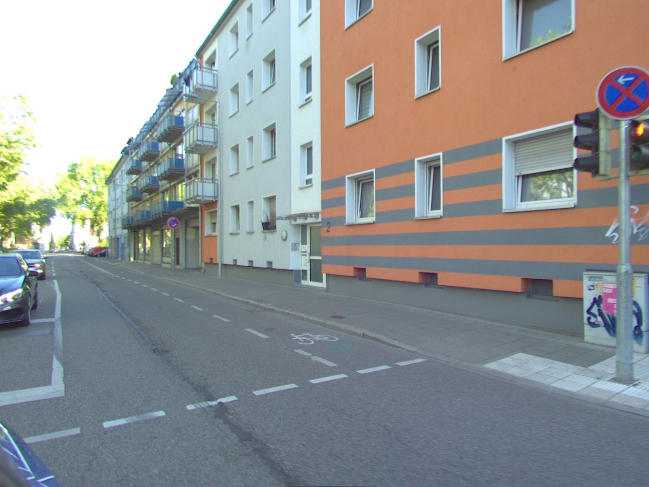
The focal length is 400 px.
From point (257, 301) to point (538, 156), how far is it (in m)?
8.12

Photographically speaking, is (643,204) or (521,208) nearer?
(643,204)

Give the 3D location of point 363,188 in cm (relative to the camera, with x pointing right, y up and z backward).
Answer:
(114, 157, -1185)

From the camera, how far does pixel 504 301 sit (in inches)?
301

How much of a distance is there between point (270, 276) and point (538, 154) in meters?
11.2

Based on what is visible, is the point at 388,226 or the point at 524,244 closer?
the point at 524,244

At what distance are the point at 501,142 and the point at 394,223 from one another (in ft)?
10.5

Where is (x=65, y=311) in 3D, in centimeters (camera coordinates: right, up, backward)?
(-663, -169, -1054)

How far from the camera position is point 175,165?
26958 mm

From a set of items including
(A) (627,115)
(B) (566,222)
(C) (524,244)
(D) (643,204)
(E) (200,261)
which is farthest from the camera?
(E) (200,261)

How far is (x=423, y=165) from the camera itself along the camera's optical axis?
9.41 meters

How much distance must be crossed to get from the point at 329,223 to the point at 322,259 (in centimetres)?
163

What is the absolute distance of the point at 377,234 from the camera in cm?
1046

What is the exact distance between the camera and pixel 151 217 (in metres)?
33.6

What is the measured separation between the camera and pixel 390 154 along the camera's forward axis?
10074mm

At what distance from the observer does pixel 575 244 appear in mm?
6399

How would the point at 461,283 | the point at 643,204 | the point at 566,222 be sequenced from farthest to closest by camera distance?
the point at 461,283, the point at 566,222, the point at 643,204

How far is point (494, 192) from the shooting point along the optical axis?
300 inches

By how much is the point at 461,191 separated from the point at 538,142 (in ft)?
5.42

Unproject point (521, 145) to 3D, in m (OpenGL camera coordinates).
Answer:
(3.69, 1.78, -7.50)

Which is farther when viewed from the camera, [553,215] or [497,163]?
[497,163]

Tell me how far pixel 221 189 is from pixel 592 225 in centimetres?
1734

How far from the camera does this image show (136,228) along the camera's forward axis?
38388 millimetres
